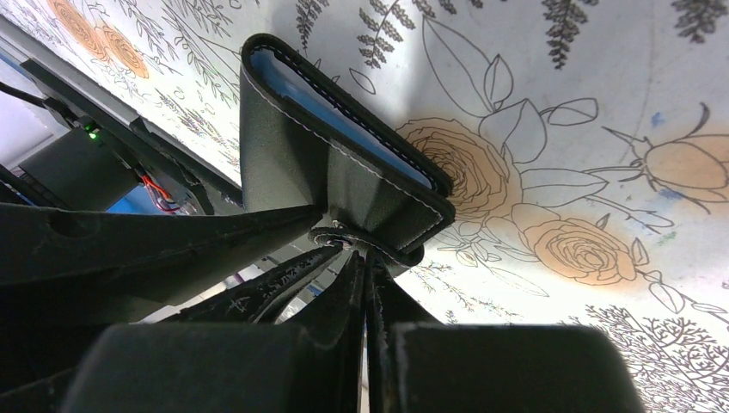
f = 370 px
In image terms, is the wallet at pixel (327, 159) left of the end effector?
yes
